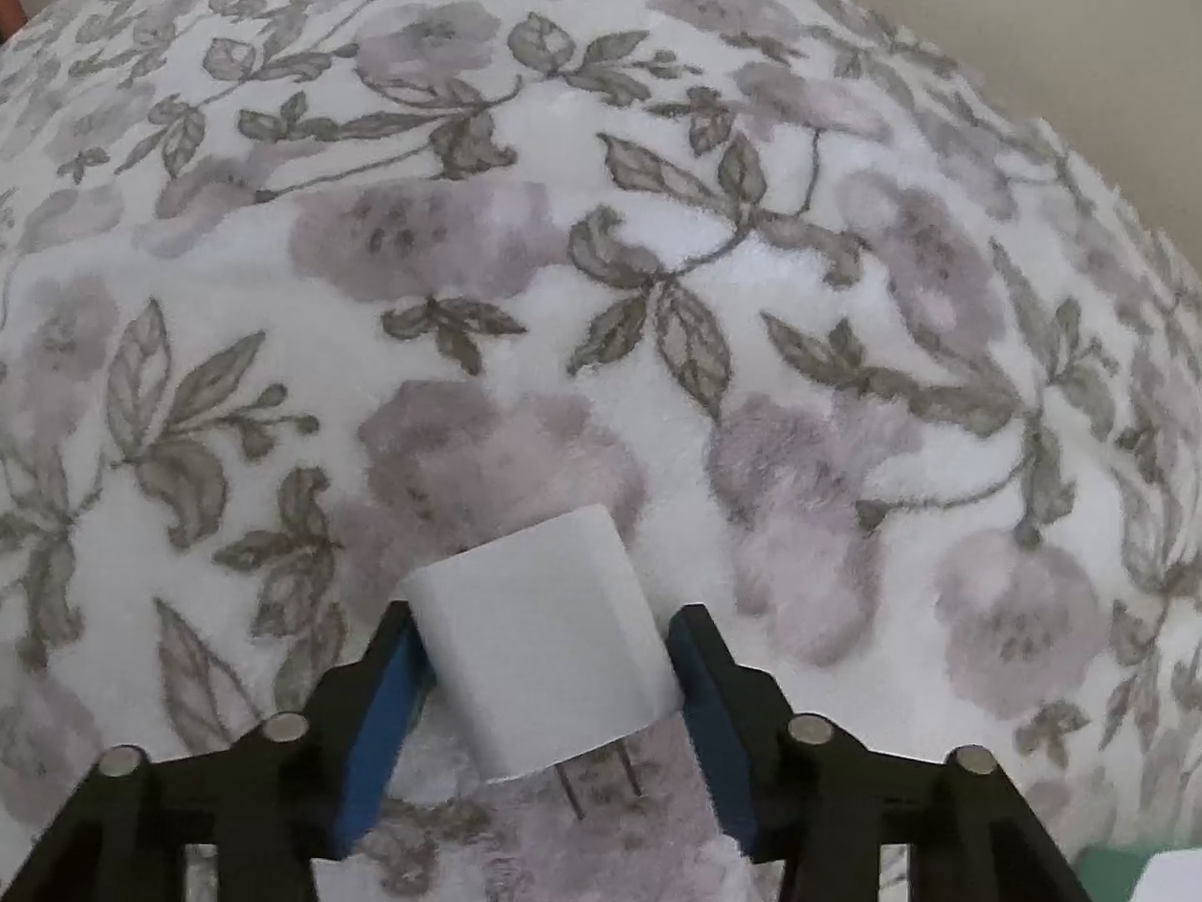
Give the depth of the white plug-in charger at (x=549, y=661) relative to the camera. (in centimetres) approx. 9.9 cm
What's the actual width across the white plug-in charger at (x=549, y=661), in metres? approx. 0.040 m
